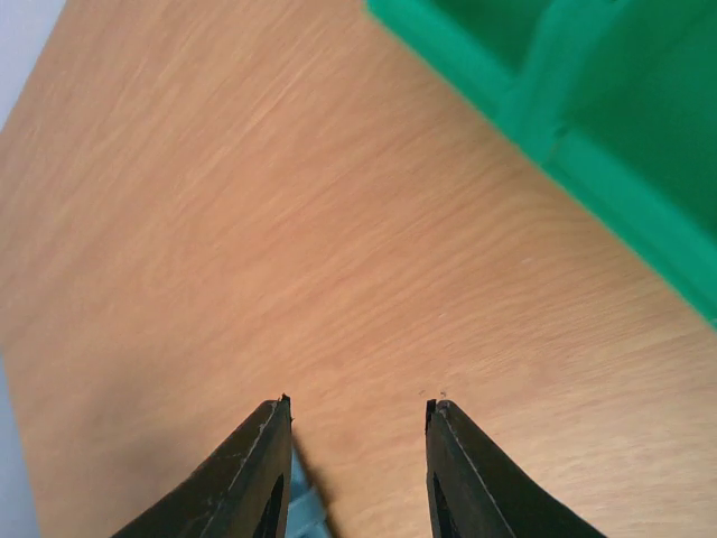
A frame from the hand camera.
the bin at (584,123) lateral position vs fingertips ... Right by 9.0 centimetres
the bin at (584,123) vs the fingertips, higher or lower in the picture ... Higher
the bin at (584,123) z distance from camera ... 17.5 centimetres
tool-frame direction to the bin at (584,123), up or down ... Up
